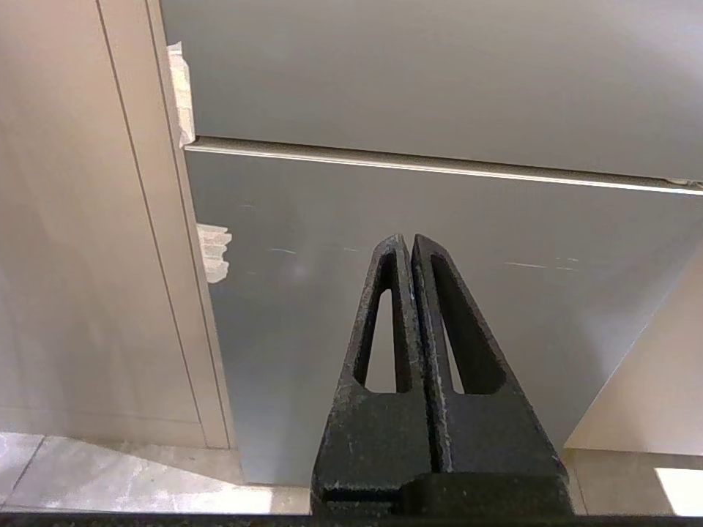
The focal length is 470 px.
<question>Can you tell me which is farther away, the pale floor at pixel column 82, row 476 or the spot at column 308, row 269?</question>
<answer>the pale floor at pixel column 82, row 476</answer>
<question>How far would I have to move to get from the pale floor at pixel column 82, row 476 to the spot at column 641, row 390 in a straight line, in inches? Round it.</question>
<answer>46 inches</answer>
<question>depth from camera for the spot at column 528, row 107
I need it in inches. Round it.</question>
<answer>19 inches</answer>
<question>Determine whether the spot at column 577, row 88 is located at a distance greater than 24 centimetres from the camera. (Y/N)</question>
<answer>Y</answer>
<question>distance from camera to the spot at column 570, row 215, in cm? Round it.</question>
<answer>57 centimetres</answer>
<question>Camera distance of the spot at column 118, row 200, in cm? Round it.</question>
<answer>66 centimetres</answer>
